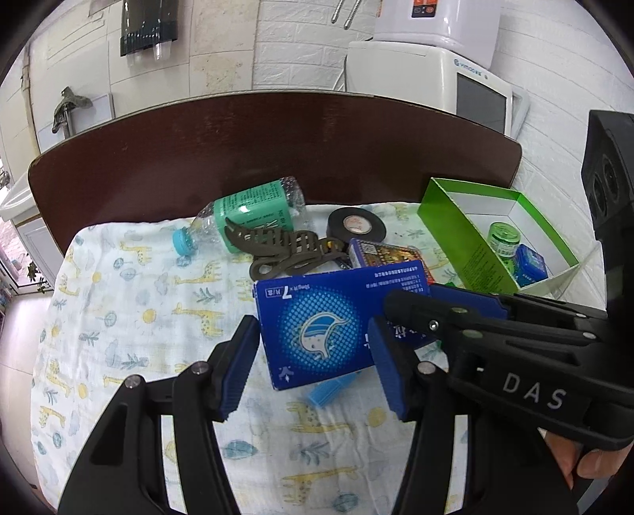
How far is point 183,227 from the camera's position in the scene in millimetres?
243

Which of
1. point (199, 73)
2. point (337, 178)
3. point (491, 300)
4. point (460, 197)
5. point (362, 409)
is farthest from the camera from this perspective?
point (199, 73)

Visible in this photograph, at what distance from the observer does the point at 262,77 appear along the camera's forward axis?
0.553 meters

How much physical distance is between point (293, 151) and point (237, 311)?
7.08 inches

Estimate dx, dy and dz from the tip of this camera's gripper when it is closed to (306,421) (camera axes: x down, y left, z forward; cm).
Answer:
(8.8, 1.0, 2.7)

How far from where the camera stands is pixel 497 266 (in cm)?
21.4

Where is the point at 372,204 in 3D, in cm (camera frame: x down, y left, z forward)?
(-7.9, -7.3, 32.9)

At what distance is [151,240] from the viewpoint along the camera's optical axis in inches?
10.03

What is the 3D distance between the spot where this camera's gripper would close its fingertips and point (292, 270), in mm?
125

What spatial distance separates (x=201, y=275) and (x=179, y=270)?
3.0 centimetres

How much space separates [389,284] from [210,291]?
0.181m

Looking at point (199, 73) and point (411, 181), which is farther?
point (199, 73)

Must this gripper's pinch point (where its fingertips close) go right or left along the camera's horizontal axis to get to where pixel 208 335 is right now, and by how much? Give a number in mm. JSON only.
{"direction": "left", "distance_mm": 101}

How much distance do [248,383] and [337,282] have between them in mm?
123

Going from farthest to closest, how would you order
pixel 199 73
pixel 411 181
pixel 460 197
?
1. pixel 199 73
2. pixel 460 197
3. pixel 411 181

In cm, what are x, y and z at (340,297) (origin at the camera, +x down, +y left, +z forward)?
(1.8, -1.0, 11.8)

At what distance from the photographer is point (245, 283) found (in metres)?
0.240

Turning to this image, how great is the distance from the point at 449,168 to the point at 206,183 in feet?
1.112

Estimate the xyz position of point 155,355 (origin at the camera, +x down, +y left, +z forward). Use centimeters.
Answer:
(8.7, 14.9, 17.2)

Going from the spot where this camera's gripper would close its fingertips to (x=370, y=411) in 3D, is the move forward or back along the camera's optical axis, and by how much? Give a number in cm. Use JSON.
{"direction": "forward", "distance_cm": 3.6}

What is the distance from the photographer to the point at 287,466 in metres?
0.130

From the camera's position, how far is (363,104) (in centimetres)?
22.7

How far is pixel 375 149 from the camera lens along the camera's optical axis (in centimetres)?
27.2

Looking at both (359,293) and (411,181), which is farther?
(411,181)

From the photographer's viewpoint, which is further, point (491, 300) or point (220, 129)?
point (220, 129)

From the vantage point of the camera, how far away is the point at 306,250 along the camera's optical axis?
0.755 ft

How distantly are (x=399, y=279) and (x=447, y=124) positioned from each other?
0.881 ft
